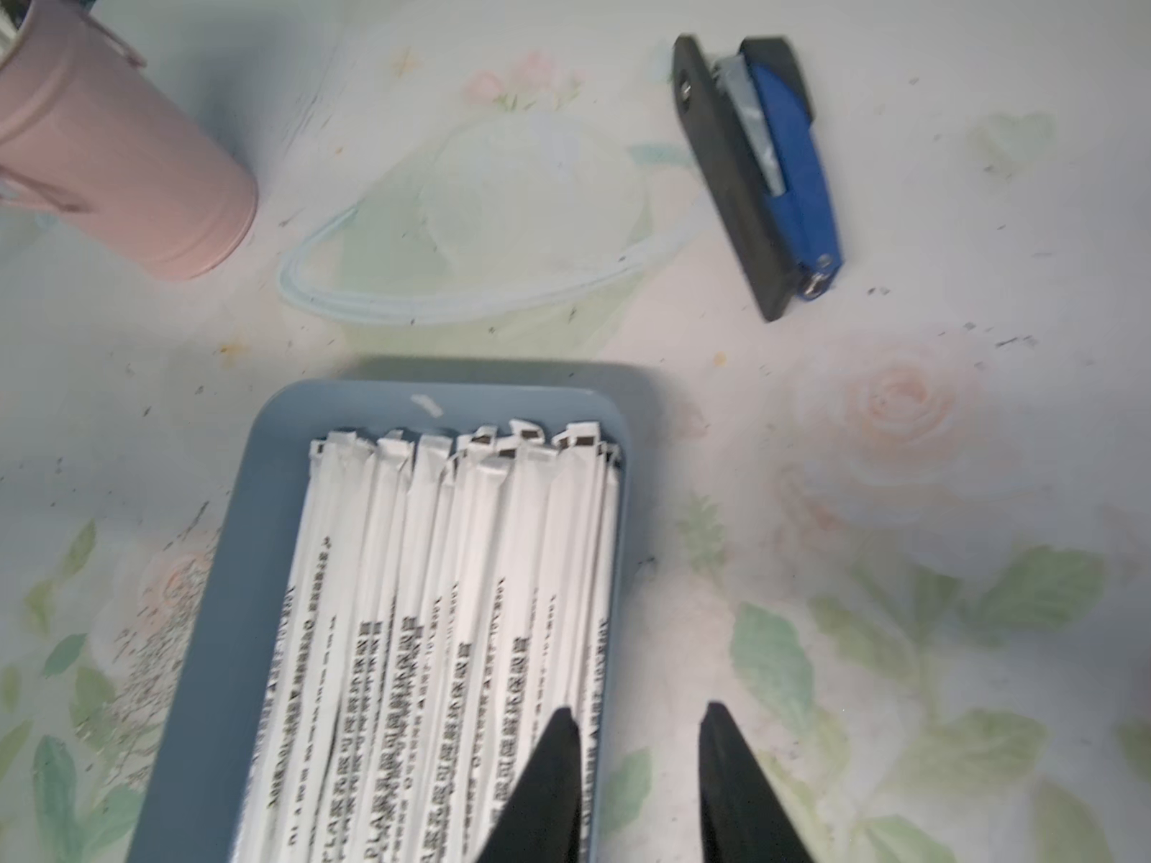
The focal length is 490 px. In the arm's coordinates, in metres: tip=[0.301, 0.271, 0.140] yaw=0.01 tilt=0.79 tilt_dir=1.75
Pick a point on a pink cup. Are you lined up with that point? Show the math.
Pink cup: at (61, 127)
Spot straight below the gripper: (674, 661)
Gap right in the picture: about -0.290 m
Gap up in the picture: about 0.228 m
Picture right, in the arm's axes = (cos(yaw), sin(yaw)) = (cos(0.01), sin(0.01)) = (1.000, 0.010)
Picture up, in the arm's axes = (-sin(yaw), cos(yaw)) = (-0.010, 1.000)
Move = gap right * picture right + gap up * picture up = -0.290 * (1.000, 0.010) + 0.228 * (-0.010, 1.000) = (-0.292, 0.225) m
Goal = tip + move = (0.301, 0.271) + (-0.292, 0.225) = (0.009, 0.496) m
Length of the move = sqrt((-0.292)^2 + 0.225^2) = 0.369 m
Lined up (within 0.02 m)? 0.369 >= 0.02, so no
